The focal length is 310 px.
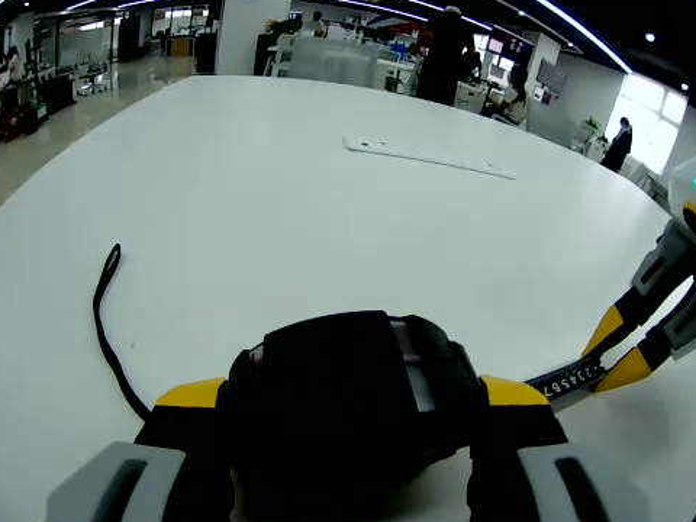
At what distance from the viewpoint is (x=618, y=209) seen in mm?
554

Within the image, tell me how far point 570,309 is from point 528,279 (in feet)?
0.173

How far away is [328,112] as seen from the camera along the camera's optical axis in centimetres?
54.3

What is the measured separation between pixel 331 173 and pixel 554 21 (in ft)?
21.273

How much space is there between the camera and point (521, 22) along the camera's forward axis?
166.58 inches

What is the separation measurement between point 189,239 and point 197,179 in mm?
100

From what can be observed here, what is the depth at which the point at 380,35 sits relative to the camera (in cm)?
458.8

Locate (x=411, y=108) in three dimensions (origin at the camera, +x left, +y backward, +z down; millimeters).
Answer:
(-166, -733, -408)

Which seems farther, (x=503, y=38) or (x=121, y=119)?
(x=503, y=38)

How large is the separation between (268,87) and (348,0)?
631.1 centimetres

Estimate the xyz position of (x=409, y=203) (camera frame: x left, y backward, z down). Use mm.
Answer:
(-64, -312, -60)

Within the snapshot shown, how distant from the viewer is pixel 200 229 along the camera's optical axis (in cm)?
22.3

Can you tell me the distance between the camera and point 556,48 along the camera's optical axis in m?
4.337

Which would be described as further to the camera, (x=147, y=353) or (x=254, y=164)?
(x=254, y=164)

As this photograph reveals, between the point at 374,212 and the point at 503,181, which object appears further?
the point at 503,181

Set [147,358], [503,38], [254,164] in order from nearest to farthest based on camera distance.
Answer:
[147,358]
[254,164]
[503,38]

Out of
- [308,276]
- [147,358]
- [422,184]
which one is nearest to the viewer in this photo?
[147,358]

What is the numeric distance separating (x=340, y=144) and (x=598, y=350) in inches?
15.51

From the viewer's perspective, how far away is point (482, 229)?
0.984 ft

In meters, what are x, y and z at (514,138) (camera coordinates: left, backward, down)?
(-0.504, -0.778, -0.369)

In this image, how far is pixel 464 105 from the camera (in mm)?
2857

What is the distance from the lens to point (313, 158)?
1.177 ft
